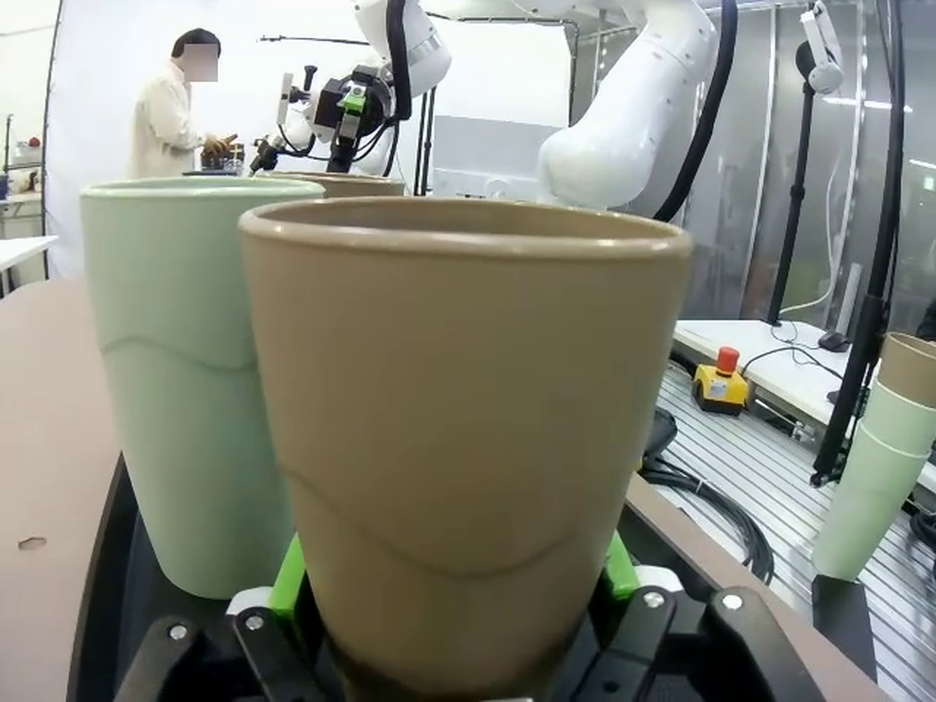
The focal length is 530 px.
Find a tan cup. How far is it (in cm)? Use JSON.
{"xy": [462, 354], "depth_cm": 6.0}
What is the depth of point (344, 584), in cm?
8.5
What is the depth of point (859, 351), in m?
0.423
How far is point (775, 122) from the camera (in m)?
2.366
